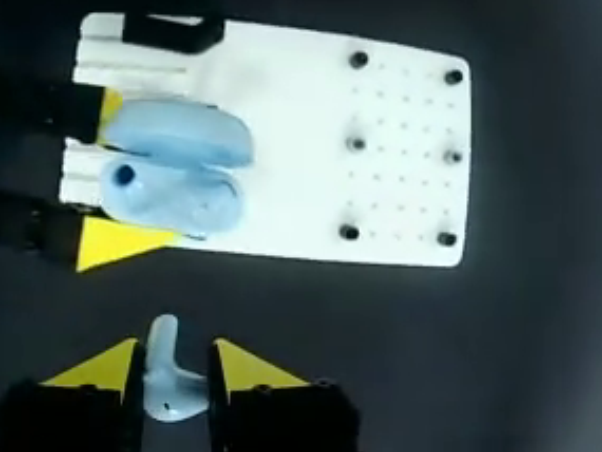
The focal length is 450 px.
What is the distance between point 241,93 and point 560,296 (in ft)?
1.118

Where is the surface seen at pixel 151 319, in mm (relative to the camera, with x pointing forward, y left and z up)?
(296, 102, -67)

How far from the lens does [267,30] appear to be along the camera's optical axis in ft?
0.961

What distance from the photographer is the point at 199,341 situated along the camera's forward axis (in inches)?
11.99

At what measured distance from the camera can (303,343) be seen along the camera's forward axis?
320 millimetres

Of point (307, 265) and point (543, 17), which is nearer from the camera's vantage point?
point (307, 265)

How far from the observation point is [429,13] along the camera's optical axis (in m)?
0.325

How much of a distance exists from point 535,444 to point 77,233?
1.554 ft

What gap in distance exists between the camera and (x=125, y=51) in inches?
10.73

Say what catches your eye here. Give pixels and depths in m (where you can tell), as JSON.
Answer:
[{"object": "case", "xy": [178, 170], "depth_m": 0.141}, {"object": "small pale earbud", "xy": [165, 387]}]

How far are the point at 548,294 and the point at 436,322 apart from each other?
0.126m

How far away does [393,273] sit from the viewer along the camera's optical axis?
13.01 inches

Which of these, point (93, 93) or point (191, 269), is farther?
point (191, 269)

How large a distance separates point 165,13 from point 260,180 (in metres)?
0.138

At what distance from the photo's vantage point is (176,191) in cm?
14.0

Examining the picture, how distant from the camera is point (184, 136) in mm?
130

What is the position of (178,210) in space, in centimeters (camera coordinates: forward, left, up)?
(14.0, 3.9, 0.5)

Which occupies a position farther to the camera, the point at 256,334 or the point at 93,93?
the point at 256,334
